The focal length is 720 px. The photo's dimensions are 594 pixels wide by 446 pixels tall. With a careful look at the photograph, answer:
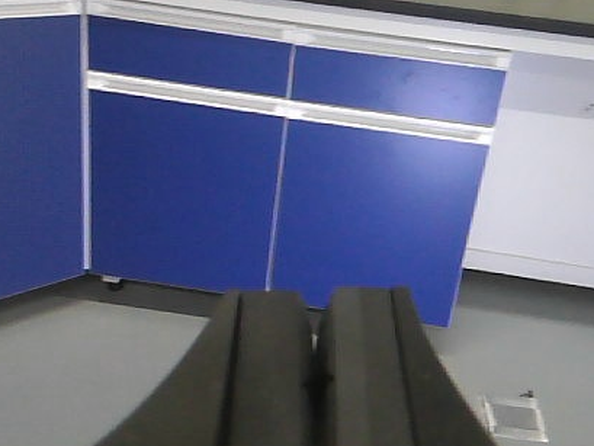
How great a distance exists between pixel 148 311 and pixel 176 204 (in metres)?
0.284

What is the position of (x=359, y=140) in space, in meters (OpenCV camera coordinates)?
(0.118, -0.158, 1.361)

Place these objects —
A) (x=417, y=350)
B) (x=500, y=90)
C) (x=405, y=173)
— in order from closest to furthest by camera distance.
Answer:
(x=417, y=350), (x=500, y=90), (x=405, y=173)

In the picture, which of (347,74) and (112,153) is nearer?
(347,74)

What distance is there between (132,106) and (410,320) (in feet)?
4.420

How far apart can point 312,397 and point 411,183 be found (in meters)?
1.316

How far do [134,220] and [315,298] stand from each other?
1.365 ft

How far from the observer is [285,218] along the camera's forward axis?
1.466 metres

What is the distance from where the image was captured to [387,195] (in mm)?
1407

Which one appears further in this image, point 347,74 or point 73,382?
point 73,382

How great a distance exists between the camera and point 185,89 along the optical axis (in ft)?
4.461

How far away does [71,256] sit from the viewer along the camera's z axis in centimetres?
154.8

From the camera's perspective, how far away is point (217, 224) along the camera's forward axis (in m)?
1.493

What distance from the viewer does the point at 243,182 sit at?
144.0 cm

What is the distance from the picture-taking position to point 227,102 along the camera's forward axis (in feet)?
4.469

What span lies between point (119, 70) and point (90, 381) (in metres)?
0.594

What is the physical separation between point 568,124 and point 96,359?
1.155 metres

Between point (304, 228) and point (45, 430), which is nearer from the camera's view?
point (45, 430)

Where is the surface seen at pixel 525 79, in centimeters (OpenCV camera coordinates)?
(52.0, -32.8, 160.9)

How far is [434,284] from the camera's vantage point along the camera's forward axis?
149.4cm

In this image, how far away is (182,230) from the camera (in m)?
1.512

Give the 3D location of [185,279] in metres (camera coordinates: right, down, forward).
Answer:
(-0.241, 0.121, 1.569)

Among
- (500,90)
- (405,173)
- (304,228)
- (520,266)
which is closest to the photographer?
(500,90)
